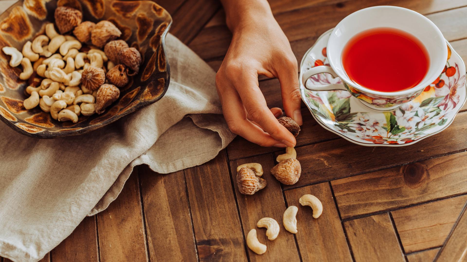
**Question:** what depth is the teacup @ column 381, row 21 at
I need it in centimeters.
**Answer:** 39.9 cm

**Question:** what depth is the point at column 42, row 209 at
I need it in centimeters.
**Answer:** 42.7 cm

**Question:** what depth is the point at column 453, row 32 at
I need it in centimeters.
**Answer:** 48.0 cm

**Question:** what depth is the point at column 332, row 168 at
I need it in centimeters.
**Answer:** 42.5 cm

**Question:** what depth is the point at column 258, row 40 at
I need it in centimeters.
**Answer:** 44.5 cm

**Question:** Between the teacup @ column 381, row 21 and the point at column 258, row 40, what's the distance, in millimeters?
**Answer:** 109 mm

